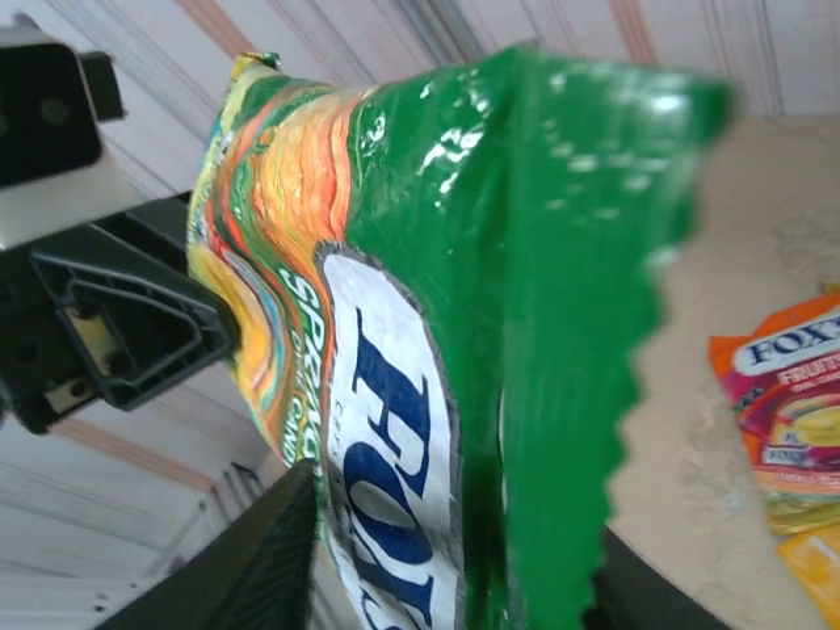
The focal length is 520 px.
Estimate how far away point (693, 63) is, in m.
0.580
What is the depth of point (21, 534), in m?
0.686
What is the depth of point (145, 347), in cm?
18.3
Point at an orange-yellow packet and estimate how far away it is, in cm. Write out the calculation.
Location: (777, 373)
Edge pixels: (774, 314), (774, 532)
Size in the image = 532 − 314 = 218 px
Actual size ≈ 17.4 cm
Depth = focal length × actual size ÷ size in the image = 520 × 17.4 ÷ 218 = 41.5 cm
